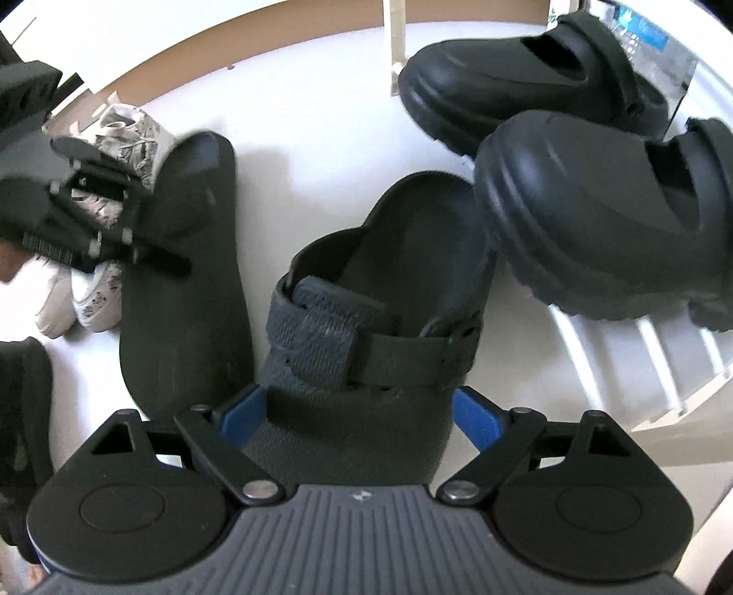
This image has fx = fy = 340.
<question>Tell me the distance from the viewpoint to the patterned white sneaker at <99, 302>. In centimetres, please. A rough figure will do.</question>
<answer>About 23 cm.</answer>
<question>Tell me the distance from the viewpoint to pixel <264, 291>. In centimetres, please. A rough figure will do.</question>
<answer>About 24 cm.</answer>
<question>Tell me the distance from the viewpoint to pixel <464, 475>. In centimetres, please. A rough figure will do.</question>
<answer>About 6 cm.</answer>
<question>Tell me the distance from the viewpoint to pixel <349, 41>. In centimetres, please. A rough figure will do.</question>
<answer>About 36 cm.</answer>
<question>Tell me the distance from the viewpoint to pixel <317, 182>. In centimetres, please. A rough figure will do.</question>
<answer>About 26 cm.</answer>
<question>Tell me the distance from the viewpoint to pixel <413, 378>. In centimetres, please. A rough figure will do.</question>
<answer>About 12 cm.</answer>
